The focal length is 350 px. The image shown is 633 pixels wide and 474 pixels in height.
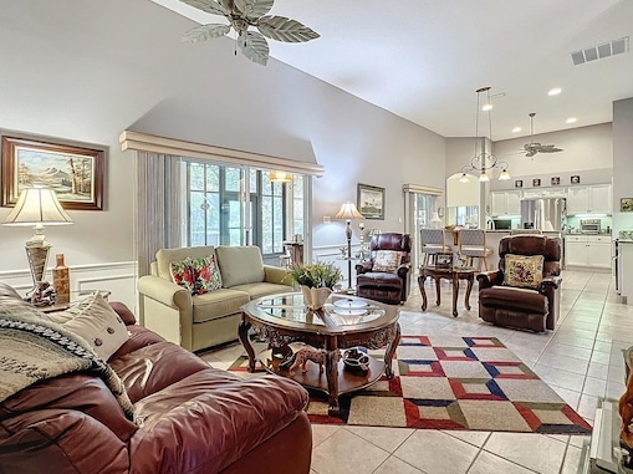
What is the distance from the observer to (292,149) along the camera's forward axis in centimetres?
522

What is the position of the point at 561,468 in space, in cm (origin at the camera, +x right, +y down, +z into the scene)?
(124, 117, 172)

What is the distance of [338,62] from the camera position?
4.87 metres

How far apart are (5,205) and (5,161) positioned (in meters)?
0.37

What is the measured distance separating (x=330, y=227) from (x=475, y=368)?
3.42 metres

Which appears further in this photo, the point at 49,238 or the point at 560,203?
the point at 560,203

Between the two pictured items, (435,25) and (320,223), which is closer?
(435,25)

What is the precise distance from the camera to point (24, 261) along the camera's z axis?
123 inches

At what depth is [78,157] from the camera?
3375 mm

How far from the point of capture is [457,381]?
8.78 feet

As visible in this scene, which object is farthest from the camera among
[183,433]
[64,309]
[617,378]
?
[64,309]

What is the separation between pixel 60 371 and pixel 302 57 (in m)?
4.82

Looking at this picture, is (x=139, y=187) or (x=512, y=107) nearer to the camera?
(x=139, y=187)

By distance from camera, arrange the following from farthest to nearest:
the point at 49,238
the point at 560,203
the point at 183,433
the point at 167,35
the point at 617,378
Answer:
the point at 560,203 > the point at 167,35 > the point at 49,238 > the point at 617,378 > the point at 183,433

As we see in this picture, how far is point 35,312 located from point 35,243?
1.97m

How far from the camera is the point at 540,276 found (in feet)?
12.5

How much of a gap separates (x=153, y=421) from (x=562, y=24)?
17.1 ft

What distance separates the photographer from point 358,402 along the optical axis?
243cm

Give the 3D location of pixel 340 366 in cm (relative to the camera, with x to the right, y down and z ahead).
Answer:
(20, 101, 278)

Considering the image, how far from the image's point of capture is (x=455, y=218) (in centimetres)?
931

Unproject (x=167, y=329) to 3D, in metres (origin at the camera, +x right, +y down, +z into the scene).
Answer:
(-1.35, 0.83, 3.33)

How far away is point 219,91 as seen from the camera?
14.3 ft

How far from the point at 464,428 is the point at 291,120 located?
443 centimetres
